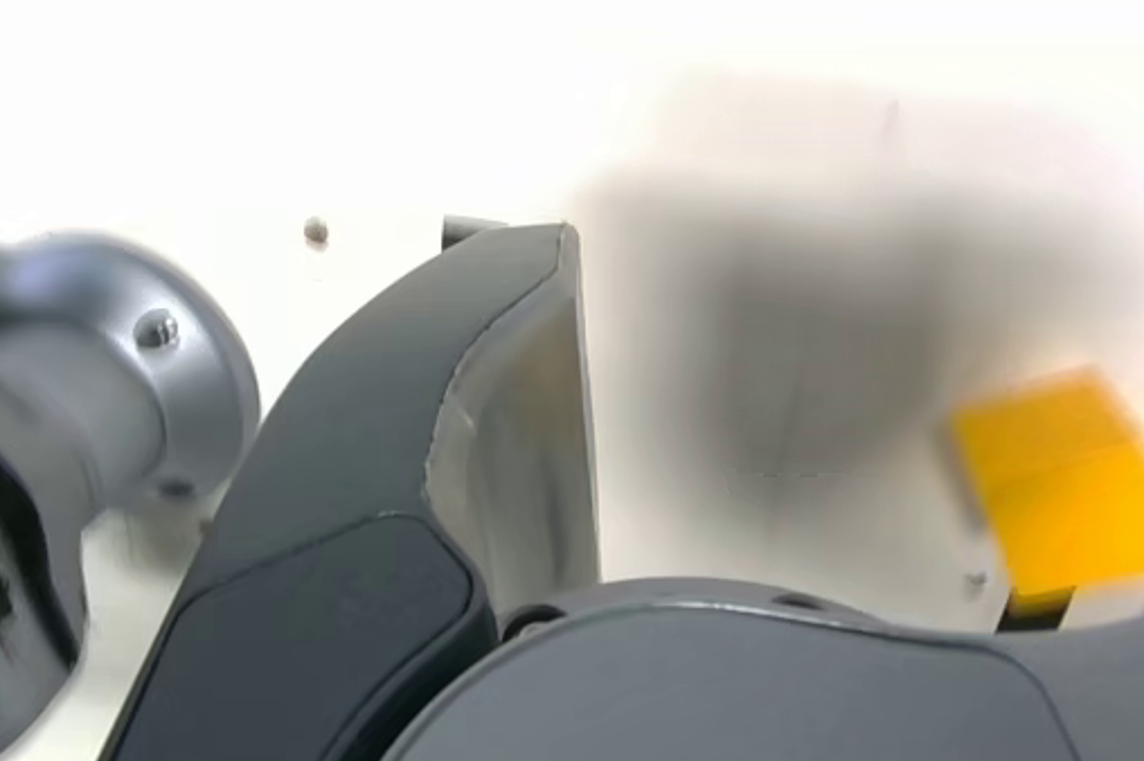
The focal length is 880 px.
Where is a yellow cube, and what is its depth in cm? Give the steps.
Pixel: (1064, 485)
Endpoints: (1033, 383), (1100, 584)
Size in the image = sqrt((1100 - 1033)^2 + (584 - 383)^2) = 212 px
Actual size: about 5.5 cm
Depth = focal length * actual size / size in the image = 880 * 5.5 / 212 = 22.8 cm
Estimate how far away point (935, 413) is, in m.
0.258
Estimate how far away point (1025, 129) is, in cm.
22.2
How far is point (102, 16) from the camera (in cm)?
25.5
